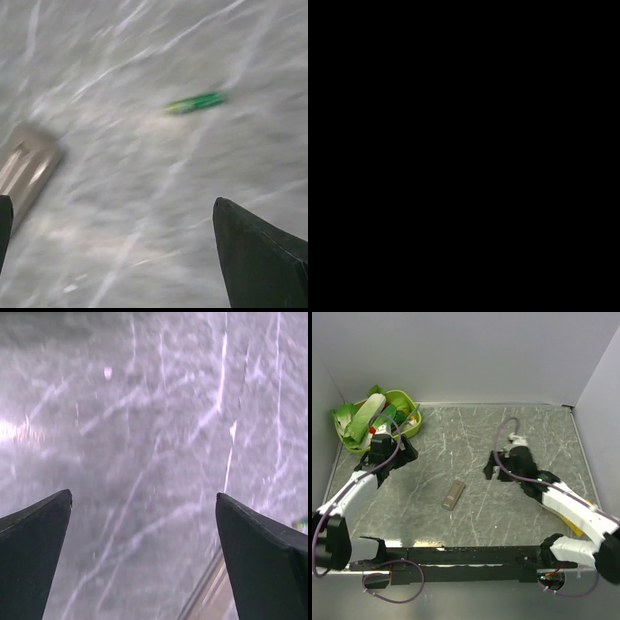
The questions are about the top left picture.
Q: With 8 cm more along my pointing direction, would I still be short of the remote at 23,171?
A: yes
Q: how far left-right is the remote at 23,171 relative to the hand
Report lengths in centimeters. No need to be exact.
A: left: 9 cm
